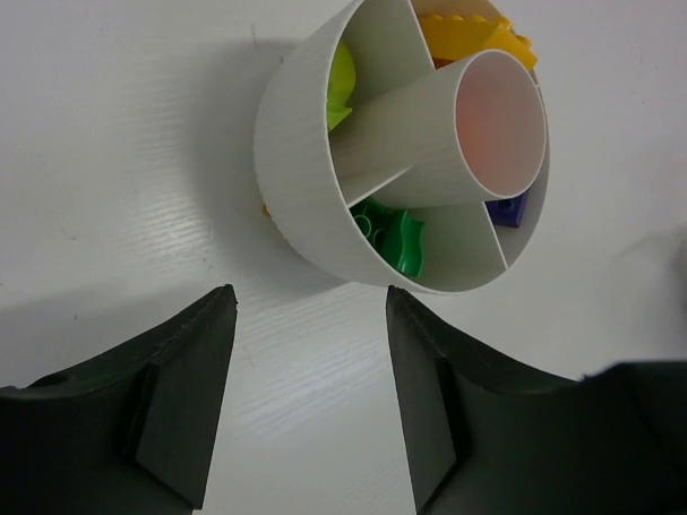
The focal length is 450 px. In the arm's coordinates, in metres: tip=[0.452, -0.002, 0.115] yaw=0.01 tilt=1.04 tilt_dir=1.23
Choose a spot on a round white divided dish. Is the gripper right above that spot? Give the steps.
Round white divided dish: at (310, 195)
Where the gripper would land: (217, 290)
Offset right in the image ≈ 0.016 m
Offset up in the image ≈ 0.042 m
Image right, in the arm's axes = (cos(yaw), sin(yaw)) = (cos(0.01), sin(0.01)) = (1.000, 0.010)
Image up, in the arm's axes = (-sin(yaw), cos(yaw)) = (-0.010, 1.000)
Move = offset right × image right + offset up × image up = 0.016 × (1.000, 0.010) + 0.042 × (-0.010, 1.000) = (0.016, 0.042) m
Goal = tip + move = (0.452, -0.002) + (0.016, 0.042) = (0.468, 0.040) m
Distance to move = √(0.016² + 0.042²) = 0.045 m
Lined up (within 0.02 m)? 0.045 ≥ 0.02, so no
